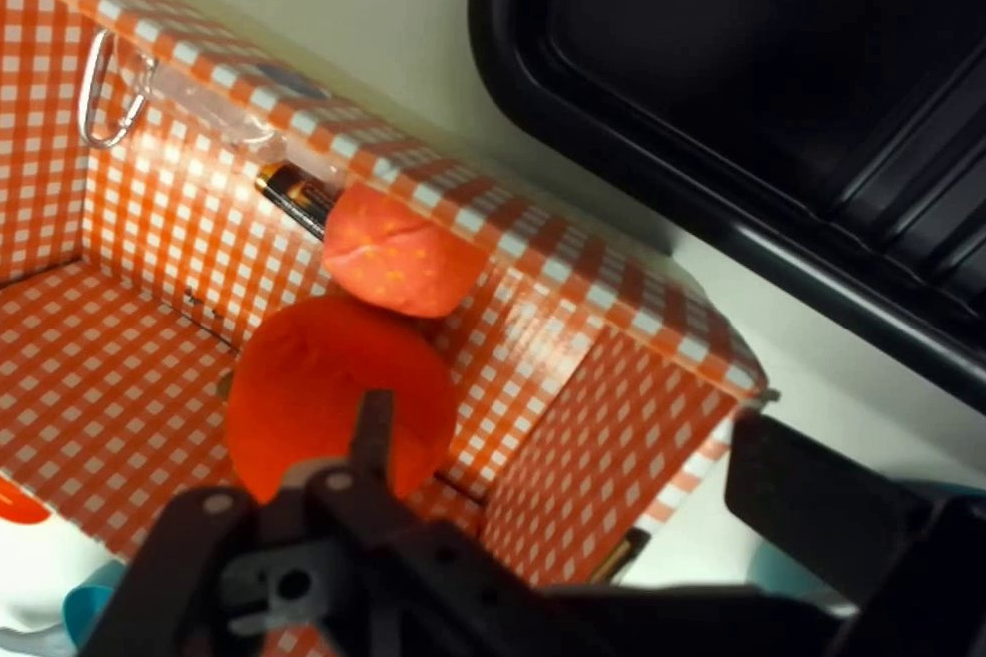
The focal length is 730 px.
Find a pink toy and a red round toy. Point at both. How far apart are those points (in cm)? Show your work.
Pink toy: at (403, 252), depth ≈ 21.6 cm
Red round toy: at (339, 386), depth ≈ 23.4 cm
Offset in the image plane ≈ 4.6 cm
Depth offset = 23.4 − 21.6 = 1.8 cm
Total distance = √(offset in the image plane² + depth offset²) = √(4.6² + 1.8²) = 4.9 cm
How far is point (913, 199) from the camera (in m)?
0.206
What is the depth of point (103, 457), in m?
0.269
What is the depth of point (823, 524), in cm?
12.6
